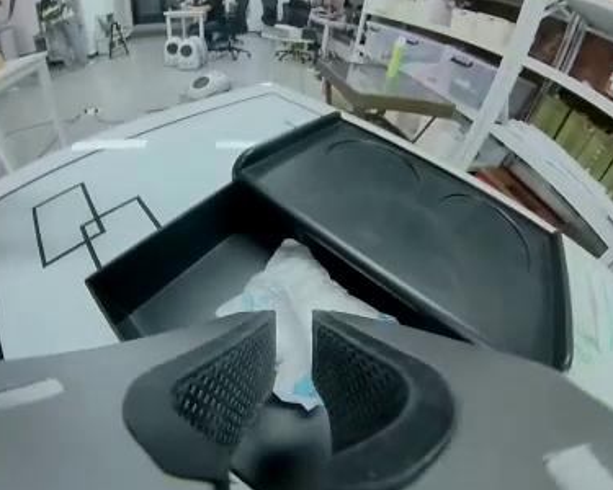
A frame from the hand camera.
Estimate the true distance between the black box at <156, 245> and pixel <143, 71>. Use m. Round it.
3.86 meters
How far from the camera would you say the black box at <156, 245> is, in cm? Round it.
15 centimeters
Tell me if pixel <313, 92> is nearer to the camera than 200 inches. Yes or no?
yes
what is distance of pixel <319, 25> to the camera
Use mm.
3297 millimeters
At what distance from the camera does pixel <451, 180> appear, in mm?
197 millimeters
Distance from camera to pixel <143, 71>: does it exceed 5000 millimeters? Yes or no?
no
